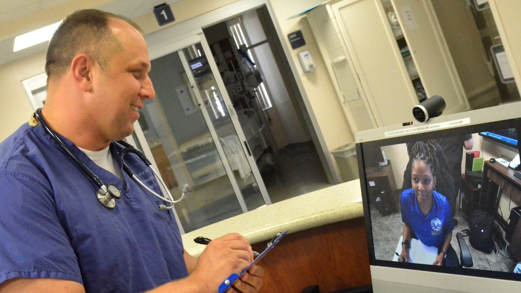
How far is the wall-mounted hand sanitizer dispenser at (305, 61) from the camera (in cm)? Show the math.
Endpoints: (302, 50), (310, 72)
Actual span ≈ 27.8 cm
Apparent span = √((310 - 302)² + (72 - 50)²) = 23 px
Focal length ≈ 520 px
Depth = focal length · actual span / apparent span = 520 · 27.8 / 23 = 628.5 cm
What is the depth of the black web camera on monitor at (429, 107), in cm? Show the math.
Endpoints: (413, 117), (445, 101)
Actual span ≈ 7.3 cm
Apparent span = √((445 - 413)² + (117 - 101)²) = 36 px
Depth = focal length · actual span / apparent span = 520 · 7.3 / 36 = 105.4 cm
